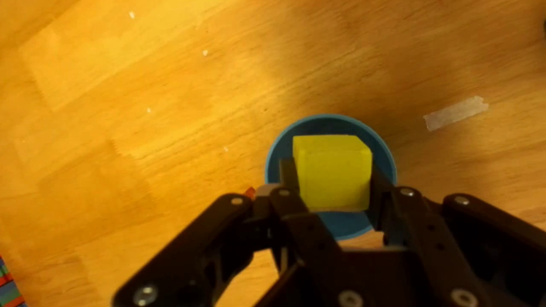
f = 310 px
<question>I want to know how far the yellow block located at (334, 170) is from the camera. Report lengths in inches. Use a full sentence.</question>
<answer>The yellow block located at (334, 170) sits 5.7in from the camera.</answer>
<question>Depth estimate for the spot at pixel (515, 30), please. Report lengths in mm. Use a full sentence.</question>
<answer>The spot at pixel (515, 30) lies at roughly 207mm from the camera.</answer>
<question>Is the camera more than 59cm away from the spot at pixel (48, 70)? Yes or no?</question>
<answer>No.</answer>
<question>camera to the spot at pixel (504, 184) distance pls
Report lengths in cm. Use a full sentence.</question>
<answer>Looking through the camera, the spot at pixel (504, 184) is about 22.7cm away.</answer>
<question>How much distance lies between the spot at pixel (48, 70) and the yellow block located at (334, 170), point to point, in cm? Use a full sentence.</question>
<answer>The direct distance between the spot at pixel (48, 70) and the yellow block located at (334, 170) works out to 35.6cm.</answer>
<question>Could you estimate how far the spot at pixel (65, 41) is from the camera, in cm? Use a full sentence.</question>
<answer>In this image, the depth of the spot at pixel (65, 41) is roughly 33.0cm.</answer>
